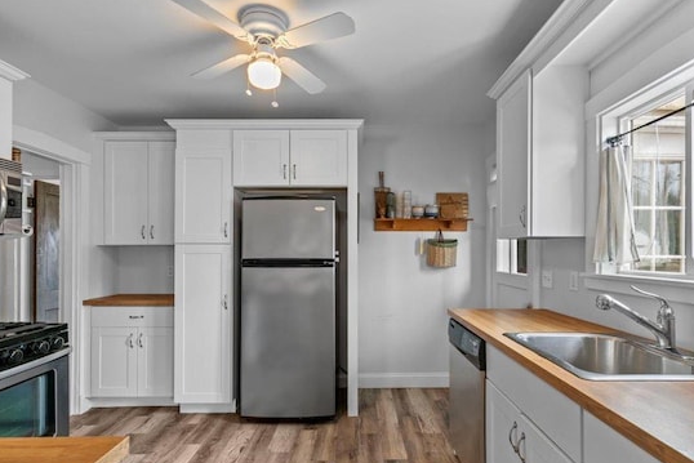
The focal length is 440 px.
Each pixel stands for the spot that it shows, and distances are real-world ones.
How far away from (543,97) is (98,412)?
3.86 metres

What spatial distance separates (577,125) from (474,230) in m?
1.92

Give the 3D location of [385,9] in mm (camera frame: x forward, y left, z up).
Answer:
(2142, -182, 1060)

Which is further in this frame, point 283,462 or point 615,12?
point 283,462

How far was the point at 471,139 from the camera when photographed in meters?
4.15

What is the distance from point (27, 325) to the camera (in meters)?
2.36

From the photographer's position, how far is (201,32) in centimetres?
240

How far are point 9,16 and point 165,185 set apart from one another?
1617mm

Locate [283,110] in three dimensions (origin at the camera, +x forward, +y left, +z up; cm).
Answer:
(372, 53, 101)

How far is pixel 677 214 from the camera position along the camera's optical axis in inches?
70.8

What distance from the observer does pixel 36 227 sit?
13.8 feet

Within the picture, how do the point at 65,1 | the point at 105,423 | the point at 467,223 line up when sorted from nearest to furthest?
the point at 65,1 < the point at 105,423 < the point at 467,223

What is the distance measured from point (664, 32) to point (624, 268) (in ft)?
3.33

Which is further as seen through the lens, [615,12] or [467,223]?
[467,223]

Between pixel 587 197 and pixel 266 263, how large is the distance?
2.14m

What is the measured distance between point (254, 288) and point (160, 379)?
1.11 meters

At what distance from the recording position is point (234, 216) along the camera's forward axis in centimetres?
346

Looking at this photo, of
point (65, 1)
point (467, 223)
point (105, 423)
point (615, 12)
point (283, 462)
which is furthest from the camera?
point (467, 223)

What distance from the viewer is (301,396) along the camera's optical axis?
3.25m

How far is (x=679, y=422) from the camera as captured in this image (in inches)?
36.4

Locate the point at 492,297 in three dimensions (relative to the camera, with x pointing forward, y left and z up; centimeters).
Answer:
(394, -130, -59)

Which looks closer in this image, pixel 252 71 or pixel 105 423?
pixel 252 71

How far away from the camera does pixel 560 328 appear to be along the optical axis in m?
2.04
